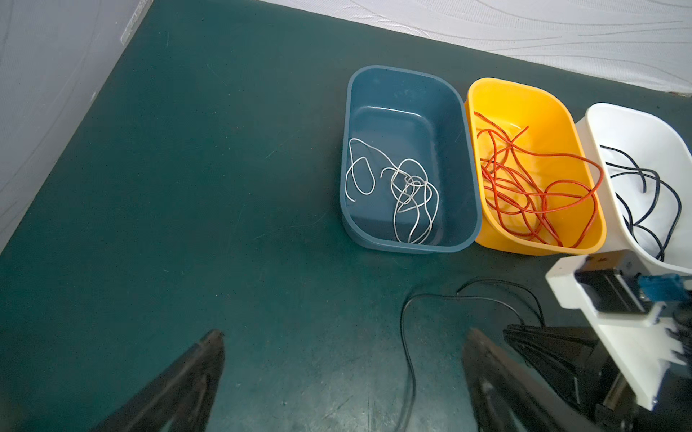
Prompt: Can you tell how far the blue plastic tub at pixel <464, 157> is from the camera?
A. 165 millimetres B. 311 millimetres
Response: B

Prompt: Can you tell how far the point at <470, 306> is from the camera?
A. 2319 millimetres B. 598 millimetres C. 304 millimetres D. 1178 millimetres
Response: C

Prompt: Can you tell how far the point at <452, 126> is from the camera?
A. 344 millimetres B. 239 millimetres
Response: A

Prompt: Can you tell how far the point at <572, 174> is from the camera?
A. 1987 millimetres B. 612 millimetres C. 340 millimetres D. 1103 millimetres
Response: C

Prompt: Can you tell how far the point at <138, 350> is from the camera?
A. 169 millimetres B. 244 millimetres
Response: B

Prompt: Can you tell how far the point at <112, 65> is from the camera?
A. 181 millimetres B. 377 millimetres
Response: B

